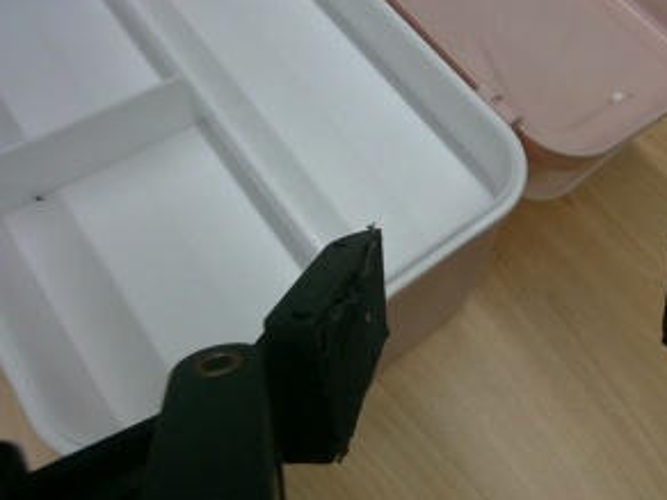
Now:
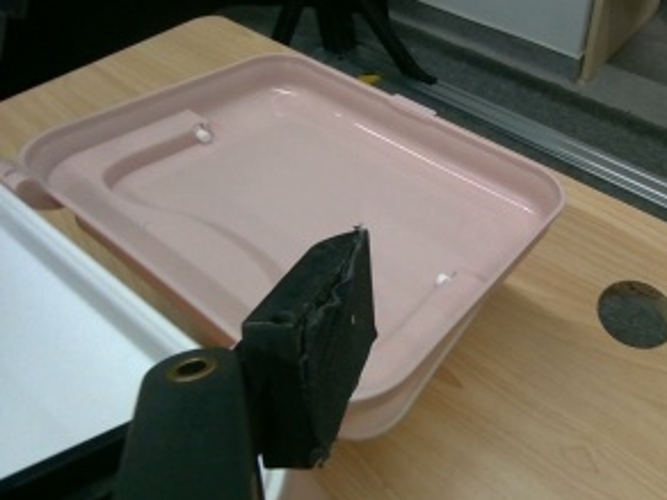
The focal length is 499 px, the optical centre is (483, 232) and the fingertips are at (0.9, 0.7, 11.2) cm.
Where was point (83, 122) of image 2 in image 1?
out of view
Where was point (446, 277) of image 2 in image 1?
[623, 96]
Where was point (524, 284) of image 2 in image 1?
[646, 143]
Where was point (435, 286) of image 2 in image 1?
[610, 102]
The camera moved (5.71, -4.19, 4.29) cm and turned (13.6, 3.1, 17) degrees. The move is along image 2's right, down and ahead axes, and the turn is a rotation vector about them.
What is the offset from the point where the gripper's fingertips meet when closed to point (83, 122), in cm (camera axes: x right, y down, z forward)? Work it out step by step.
Same point in image 1: out of view, so can't triangulate
Estimated depth: about 24.1 cm
Right of the camera: about -19.6 cm
Down from the camera: about -5.4 cm
Offset = (right, down, depth) - fingertips = (-19.6, -5.4, 24.1) - (0.9, 0.7, 11.2) = (-20.5, -6.1, 12.9) cm
Is that point where the fingertips would close? no
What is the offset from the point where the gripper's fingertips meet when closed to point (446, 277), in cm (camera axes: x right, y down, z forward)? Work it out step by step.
Same point in image 1: (623, 96)
Lens distortion: small
With the camera's turn undone = (623, 96) rotated by (-13.6, -3.1, -17) degrees = (563, 188)
Shift in x = 563 - 446 = 117 px
Pixels from centre = 563 - 483 = 80 px
Depth = (focal length * move right - pixels from centre * move ahead) / shift = (499 * 5.71 - 80 * 4.29) / 117 = (2849.29 - 343.2) / 117 = 2506.09 / 117 = 21.4 cm
Right of the camera = (x - centre x) * depth / focal length = (446 - 483) * 21.4 / 499 = -1.6 cm
Down from the camera = (y - centre y) * depth / focal length = (277 - 232) * 21.4 / 499 = 1.9 cm
Offset = (right, down, depth) - fingertips = (-1.6, 1.9, 21.4) - (0.9, 0.7, 11.2) = (-2.5, 1.2, 10.2) cm
Is that point where the fingertips would close? no
